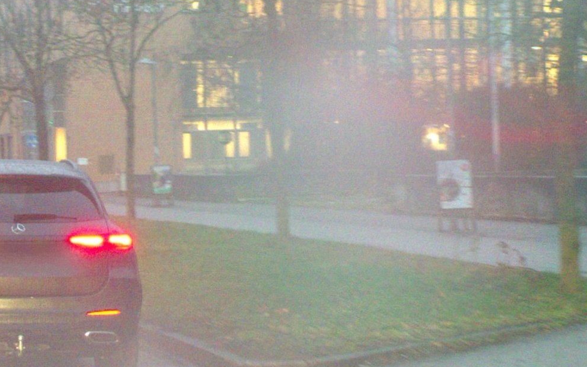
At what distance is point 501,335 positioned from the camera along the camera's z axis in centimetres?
1698

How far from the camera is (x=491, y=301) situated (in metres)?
20.1

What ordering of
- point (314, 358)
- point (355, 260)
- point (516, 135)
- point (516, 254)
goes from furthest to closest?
point (516, 135) > point (355, 260) > point (516, 254) > point (314, 358)

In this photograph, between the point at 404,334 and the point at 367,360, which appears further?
the point at 404,334

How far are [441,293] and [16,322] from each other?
903 cm

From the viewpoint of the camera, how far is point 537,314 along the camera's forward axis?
18594mm

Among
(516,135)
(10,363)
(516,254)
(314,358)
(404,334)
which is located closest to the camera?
(10,363)

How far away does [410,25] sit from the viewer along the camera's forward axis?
207 feet

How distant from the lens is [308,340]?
1680 centimetres

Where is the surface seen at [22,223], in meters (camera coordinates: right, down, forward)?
(-1.78, 0.26, 13.39)

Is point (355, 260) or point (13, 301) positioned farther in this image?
point (355, 260)

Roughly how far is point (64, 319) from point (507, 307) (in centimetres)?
678

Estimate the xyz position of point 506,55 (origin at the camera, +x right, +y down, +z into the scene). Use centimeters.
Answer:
(510, -304, 4926)

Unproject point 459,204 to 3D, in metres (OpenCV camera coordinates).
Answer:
(2.93, 0.37, 36.24)

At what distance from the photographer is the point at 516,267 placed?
21383mm

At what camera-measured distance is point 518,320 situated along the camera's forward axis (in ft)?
59.5

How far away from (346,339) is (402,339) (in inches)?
17.7

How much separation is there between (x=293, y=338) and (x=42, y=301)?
394cm

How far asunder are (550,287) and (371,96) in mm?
42158

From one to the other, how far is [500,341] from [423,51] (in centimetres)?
4719

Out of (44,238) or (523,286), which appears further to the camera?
(523,286)

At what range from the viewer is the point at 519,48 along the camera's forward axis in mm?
48505

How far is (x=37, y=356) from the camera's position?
1335 centimetres
